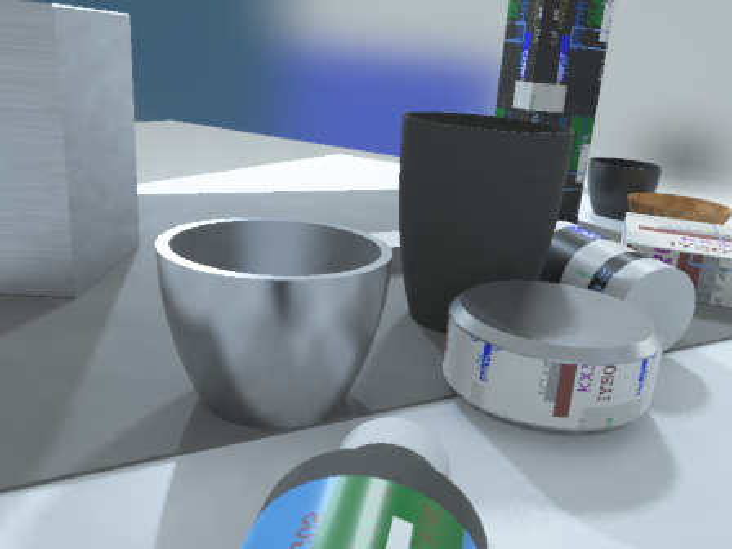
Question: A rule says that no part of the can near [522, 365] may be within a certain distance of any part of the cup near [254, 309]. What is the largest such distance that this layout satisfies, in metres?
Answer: 0.030 m

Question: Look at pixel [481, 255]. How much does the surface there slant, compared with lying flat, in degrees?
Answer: 83 deg

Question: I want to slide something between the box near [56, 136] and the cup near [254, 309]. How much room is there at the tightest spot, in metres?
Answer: 0.097 m

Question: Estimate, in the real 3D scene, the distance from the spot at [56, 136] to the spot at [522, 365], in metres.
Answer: 0.230 m

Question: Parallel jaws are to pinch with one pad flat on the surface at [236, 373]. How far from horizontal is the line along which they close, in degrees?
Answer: 16 deg

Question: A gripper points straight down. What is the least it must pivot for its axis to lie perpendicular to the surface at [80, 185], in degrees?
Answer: 90 deg

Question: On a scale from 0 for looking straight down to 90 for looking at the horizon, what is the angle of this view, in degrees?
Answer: 73 deg

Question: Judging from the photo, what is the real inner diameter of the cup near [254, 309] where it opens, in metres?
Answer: 0.073 m

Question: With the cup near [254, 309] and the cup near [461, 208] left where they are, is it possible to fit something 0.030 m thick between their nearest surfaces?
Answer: yes

